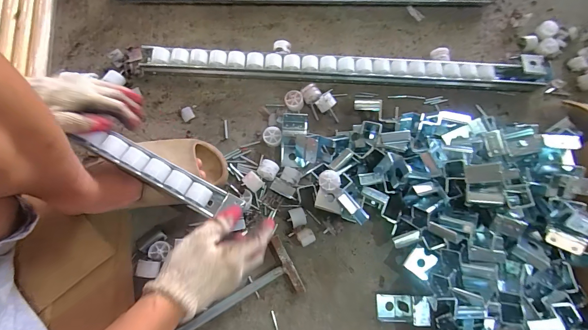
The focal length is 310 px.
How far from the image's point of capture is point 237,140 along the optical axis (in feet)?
2.00

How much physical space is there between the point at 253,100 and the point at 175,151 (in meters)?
0.18

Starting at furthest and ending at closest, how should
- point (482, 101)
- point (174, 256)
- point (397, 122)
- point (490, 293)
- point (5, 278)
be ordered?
point (482, 101) > point (397, 122) > point (490, 293) > point (5, 278) > point (174, 256)

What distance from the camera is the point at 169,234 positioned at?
55.9cm

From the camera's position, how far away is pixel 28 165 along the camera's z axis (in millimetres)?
310

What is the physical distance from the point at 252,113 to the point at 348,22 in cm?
29.8

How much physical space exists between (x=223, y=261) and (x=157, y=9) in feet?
1.93

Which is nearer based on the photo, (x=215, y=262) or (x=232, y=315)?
(x=215, y=262)

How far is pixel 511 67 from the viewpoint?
0.64 meters

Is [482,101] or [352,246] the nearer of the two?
[352,246]

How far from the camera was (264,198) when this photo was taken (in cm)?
57.5

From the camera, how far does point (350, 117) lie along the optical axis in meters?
0.63

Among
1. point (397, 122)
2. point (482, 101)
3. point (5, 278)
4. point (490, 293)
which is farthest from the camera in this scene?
point (482, 101)

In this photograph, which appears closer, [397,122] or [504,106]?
[397,122]

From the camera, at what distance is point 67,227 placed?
52.5 centimetres

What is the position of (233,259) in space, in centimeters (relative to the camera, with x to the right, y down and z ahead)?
(-7.5, 11.7, 38.7)

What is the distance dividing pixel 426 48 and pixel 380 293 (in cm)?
51.2

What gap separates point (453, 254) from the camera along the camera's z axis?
541mm

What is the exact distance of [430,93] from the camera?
0.67 m

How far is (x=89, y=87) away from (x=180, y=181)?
0.19 metres

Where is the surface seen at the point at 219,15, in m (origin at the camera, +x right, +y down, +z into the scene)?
(-0.162, -0.326, 0.683)

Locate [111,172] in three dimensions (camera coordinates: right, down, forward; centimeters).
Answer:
(-28.5, 1.2, 48.9)

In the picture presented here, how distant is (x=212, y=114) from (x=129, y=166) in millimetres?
206
